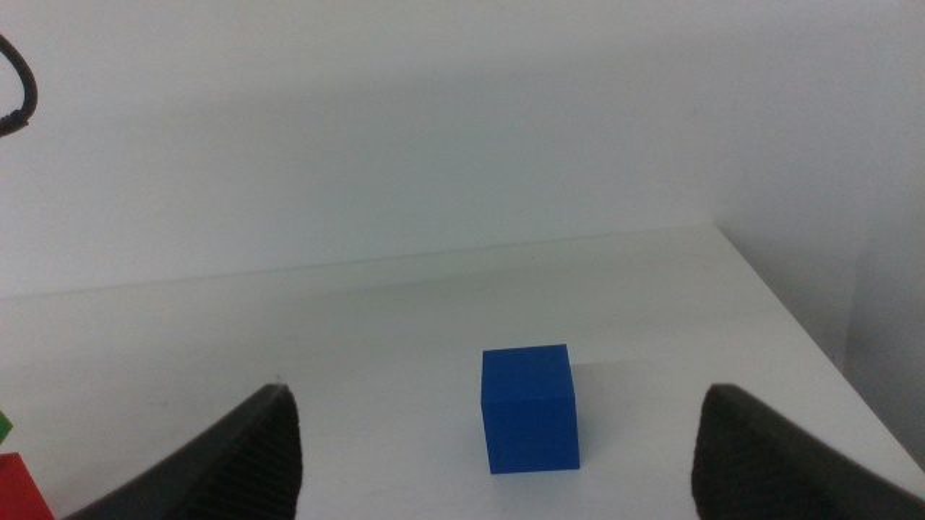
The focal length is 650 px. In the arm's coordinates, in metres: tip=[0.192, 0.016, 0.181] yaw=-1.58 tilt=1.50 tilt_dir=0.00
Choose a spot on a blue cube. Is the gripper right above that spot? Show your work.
Blue cube: at (528, 409)
Spot straight below the gripper: below the picture
Offset right in the picture ≈ 0.015 m
Offset up in the picture ≈ 0.184 m
Picture right, in the arm's axes = (cos(yaw), sin(yaw)) = (cos(-1.58), sin(-1.58)) = (-0.009, -1.000)
Picture up, in the arm's axes = (-sin(yaw), cos(yaw)) = (1.000, -0.009)
Move = offset right × picture right + offset up × picture up = 0.015 × (-0.009, -1.000) + 0.184 × (1.000, -0.009) = (0.184, -0.017) m
Target = tip + move = (0.192, 0.016) + (0.184, -0.017) = (0.376, -0.001) m
Distance to move = √(0.184² + (-0.017)²) = 0.185 m
Lined up (within 0.02 m)? 0.185 ≥ 0.02, so no
